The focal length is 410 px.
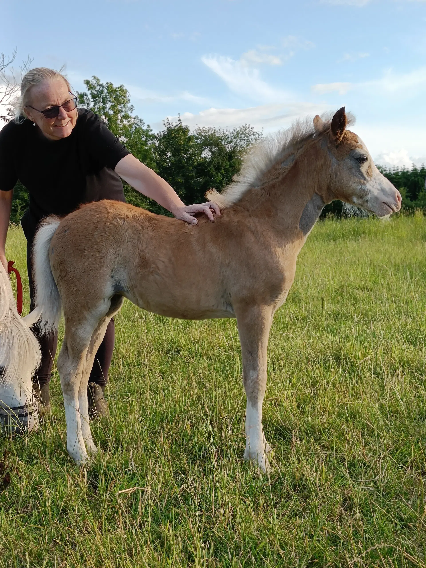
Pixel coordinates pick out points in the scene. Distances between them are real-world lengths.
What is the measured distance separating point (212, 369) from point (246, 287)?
134 centimetres

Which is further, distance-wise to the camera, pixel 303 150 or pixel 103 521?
pixel 303 150

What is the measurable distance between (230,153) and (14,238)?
73.0ft

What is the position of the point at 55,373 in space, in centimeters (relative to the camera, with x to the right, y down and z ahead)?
(-145, 83, 380)

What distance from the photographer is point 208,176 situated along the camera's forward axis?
1118 inches

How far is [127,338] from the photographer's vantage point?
439 centimetres

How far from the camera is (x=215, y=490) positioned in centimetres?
212

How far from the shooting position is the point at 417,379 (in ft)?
10.7

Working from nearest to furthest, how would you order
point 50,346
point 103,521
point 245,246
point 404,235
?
point 103,521
point 245,246
point 50,346
point 404,235

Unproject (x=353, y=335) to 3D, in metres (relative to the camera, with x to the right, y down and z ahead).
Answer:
(1.38, 0.51, 4.06)

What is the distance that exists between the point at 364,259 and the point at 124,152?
19.0 ft

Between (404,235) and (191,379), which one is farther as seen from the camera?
(404,235)

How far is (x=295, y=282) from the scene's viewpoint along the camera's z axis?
628 cm

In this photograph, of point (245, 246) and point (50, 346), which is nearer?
point (245, 246)

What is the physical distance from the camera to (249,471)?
7.38 ft

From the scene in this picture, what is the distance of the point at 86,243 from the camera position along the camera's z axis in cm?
247

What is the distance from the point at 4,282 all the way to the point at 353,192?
2314 mm

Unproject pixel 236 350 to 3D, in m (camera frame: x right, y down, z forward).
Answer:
(0.23, 0.64, 4.00)

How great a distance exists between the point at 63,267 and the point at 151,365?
1.55 meters

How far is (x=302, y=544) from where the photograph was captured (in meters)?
1.80

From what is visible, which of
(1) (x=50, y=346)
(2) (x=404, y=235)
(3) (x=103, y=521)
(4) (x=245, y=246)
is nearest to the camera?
(3) (x=103, y=521)

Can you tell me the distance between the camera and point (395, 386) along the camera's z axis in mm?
3082

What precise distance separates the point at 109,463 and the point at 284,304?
349cm
